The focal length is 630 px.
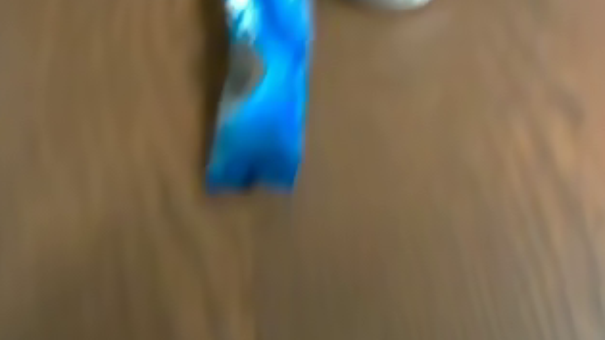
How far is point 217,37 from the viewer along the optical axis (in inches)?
15.22

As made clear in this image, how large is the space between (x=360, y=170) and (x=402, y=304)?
0.249 ft

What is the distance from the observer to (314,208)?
0.332 metres

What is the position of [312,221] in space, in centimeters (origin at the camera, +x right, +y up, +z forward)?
(0.4, -2.8, 32.9)

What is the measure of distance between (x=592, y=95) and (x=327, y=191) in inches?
5.97

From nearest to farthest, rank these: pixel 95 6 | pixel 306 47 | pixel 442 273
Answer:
1. pixel 442 273
2. pixel 306 47
3. pixel 95 6

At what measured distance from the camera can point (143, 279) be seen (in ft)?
1.060

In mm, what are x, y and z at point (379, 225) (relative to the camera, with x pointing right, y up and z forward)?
(39, -29, 325)

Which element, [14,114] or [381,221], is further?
[14,114]

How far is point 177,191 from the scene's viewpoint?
344 millimetres

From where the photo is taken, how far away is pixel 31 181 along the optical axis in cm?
35.4

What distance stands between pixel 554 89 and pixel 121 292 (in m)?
0.257

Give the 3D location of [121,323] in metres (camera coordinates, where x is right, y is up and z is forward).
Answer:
(-0.094, -0.080, 0.314)

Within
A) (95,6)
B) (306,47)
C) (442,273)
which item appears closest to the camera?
(442,273)

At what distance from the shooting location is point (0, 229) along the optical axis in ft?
1.125

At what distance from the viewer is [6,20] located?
41.0cm

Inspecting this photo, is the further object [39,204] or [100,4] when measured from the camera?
[100,4]

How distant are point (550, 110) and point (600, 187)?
49mm

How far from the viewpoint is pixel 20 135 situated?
1.211 ft

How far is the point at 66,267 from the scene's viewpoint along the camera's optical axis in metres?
0.329

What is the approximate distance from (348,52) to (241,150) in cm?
9.7

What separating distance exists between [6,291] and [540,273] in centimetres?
27.7

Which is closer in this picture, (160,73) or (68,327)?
(68,327)
